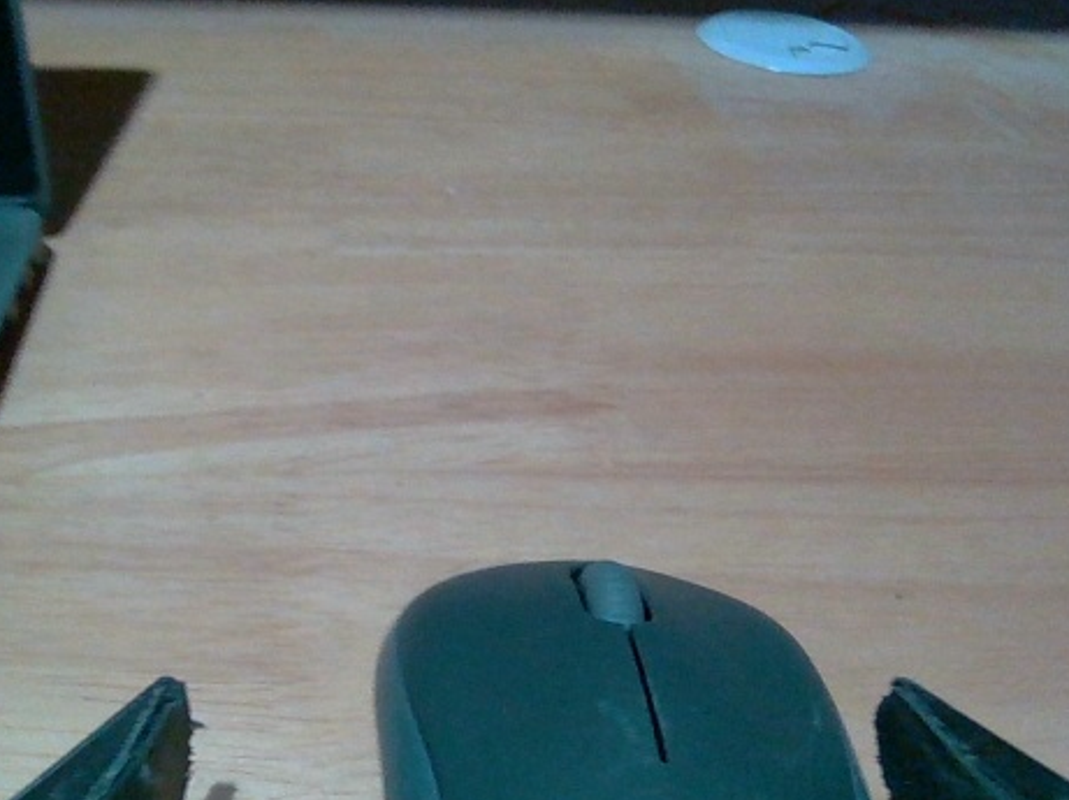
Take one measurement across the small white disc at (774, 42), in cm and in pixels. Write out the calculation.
Real size ≈ 7.0 cm
Endpoints: (696, 33), (868, 53)
Apparent size = √((868 - 696)² + (53 - 33)²) = 173 px
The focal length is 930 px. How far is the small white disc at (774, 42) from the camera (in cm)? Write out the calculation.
Distance = focal length × real size / apparent size = 930 × 7.0 / 173 = 37.6 cm
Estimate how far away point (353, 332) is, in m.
0.212
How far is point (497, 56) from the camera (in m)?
0.349
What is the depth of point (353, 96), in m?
0.313
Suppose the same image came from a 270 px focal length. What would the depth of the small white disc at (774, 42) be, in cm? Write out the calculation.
Distance = focal length × real size / apparent size = 270 × 7.0 / 173 = 10.9 cm
